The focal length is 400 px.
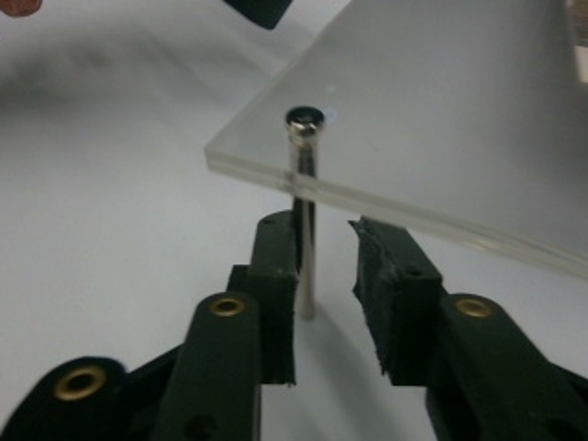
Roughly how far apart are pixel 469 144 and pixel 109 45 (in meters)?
0.206

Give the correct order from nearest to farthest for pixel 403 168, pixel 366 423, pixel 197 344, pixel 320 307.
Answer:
pixel 197 344
pixel 366 423
pixel 320 307
pixel 403 168

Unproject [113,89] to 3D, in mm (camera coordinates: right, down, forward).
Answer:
(-94, -69, 207)

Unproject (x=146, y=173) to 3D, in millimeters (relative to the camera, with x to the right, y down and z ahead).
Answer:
(-63, -20, 170)

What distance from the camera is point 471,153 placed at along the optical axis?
15.5cm

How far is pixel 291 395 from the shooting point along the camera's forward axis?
0.375 feet

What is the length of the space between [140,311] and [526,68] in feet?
0.641

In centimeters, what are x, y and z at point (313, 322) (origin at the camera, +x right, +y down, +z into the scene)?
(0.6, 3.2, 12.6)

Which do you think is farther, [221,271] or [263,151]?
[263,151]

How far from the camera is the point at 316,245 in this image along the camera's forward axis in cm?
13.3

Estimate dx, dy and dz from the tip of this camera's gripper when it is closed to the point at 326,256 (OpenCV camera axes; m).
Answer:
(0.003, 0.006, 0.021)

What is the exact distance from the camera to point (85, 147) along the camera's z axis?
181mm

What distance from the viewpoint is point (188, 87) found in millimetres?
203

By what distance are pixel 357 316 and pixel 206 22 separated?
0.653 feet

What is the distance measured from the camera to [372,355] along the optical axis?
0.119 m

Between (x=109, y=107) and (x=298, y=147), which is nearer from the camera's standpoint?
(x=298, y=147)

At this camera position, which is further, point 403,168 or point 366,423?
point 403,168

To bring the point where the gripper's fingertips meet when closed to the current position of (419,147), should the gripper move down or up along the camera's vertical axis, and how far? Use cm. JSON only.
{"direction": "up", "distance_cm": 3.6}

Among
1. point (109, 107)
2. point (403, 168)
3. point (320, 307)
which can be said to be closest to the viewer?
point (320, 307)

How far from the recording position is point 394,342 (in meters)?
0.071

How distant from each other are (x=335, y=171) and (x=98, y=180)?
100 mm

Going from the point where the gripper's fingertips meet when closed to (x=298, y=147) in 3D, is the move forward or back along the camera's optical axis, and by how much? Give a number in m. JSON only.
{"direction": "back", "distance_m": 0.042}

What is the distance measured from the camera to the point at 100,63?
8.70 inches

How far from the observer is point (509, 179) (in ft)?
0.466

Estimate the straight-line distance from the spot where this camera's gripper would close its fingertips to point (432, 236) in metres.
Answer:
0.038

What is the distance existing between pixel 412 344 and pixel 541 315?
7.6 centimetres

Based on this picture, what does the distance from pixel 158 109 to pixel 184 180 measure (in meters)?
0.052
